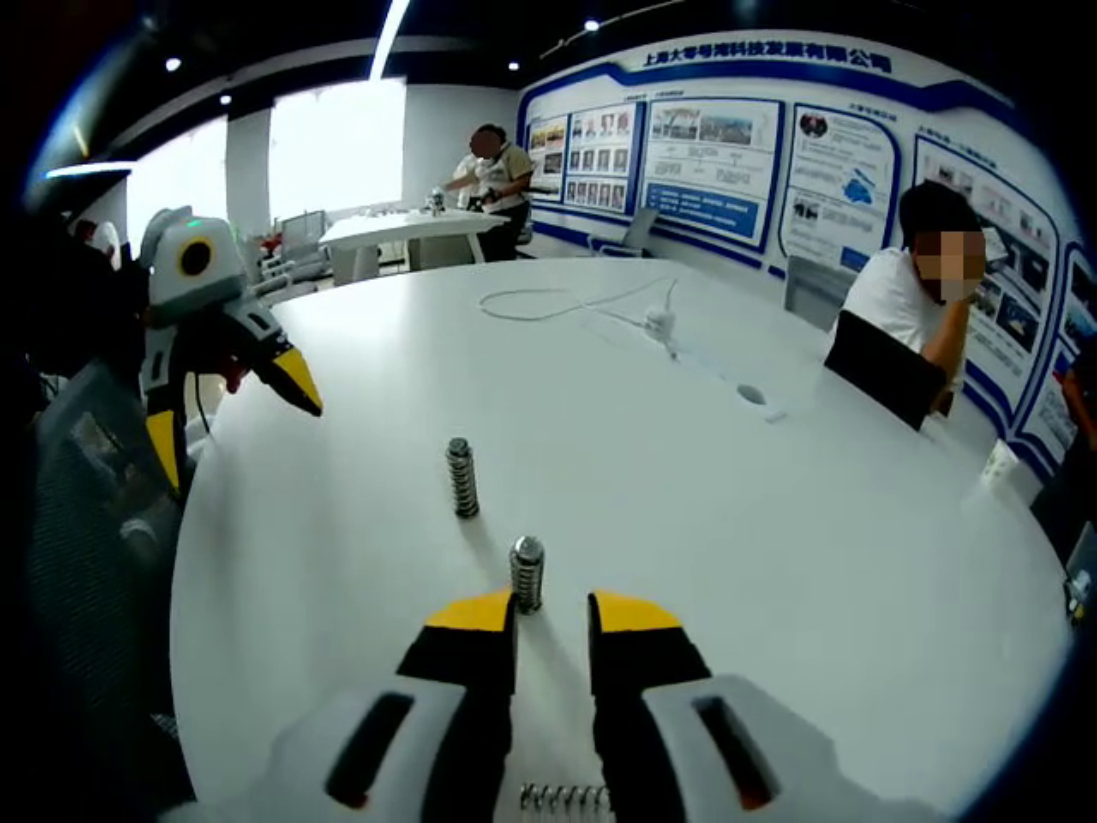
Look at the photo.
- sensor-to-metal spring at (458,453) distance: 194 millimeters
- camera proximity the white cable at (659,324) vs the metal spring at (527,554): the metal spring
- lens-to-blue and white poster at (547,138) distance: 3161 millimeters
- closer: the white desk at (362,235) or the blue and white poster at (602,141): the white desk
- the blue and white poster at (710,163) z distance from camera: 1798 millimeters
